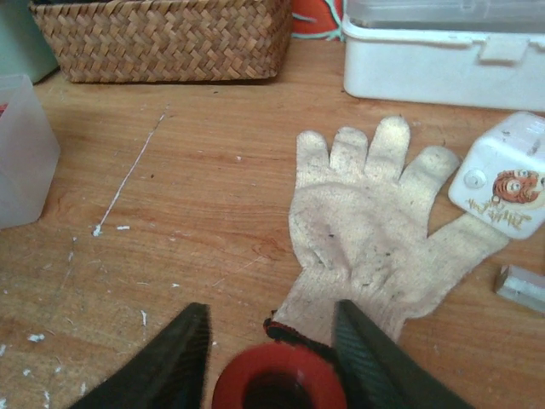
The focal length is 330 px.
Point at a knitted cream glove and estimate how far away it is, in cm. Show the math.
Pixel: (364, 247)
Edges: (289, 220), (499, 249)
Size in the image = √((499 − 289)² + (249 − 220)²) = 212 px
Actual size ≈ 13.6 cm
Depth = focal length × actual size ÷ size in the image = 330 × 13.6 ÷ 212 = 21.2 cm
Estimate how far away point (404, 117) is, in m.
0.322
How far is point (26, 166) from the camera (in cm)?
24.2
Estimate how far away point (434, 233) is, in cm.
22.2
